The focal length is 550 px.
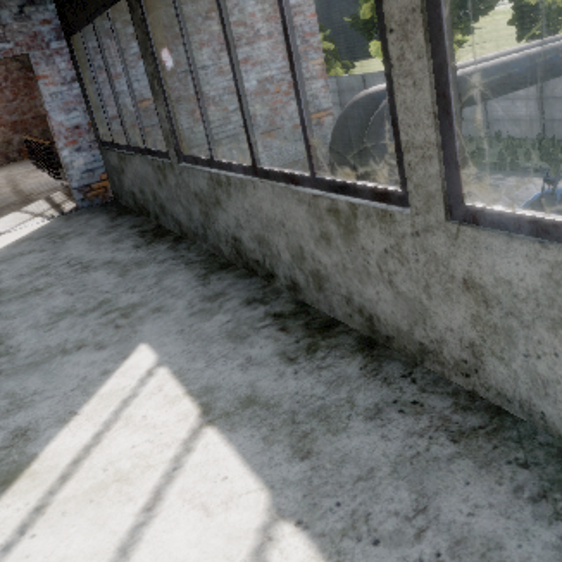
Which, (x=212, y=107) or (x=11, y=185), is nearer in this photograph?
(x=212, y=107)

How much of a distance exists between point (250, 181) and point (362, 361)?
1485 mm

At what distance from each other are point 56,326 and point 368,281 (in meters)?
2.49

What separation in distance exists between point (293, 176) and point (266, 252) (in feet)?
2.72

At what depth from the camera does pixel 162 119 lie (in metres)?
4.83

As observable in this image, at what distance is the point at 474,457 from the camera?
7.19 ft

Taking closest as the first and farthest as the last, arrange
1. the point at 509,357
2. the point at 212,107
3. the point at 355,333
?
the point at 509,357 → the point at 355,333 → the point at 212,107

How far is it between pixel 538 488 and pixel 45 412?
7.97ft

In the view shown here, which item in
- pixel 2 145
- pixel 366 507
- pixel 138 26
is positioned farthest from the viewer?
pixel 2 145

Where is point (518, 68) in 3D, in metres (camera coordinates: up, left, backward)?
(3.35, -3.69, -8.46)

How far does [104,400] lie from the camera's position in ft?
10.1

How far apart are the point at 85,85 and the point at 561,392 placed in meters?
6.95

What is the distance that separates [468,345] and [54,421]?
7.01 ft

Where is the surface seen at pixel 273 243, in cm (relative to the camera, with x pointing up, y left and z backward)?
(27, 6, -377)

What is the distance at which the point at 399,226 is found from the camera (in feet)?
8.27

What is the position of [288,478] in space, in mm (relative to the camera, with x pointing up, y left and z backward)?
(-773, -26, -2280)

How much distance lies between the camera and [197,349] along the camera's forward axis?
339cm

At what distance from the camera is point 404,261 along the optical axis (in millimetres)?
2590

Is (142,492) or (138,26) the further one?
(138,26)

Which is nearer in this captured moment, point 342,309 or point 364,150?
point 342,309

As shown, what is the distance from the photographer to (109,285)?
15.5ft

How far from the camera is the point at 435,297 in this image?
8.19 ft

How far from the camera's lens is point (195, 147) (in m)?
8.44
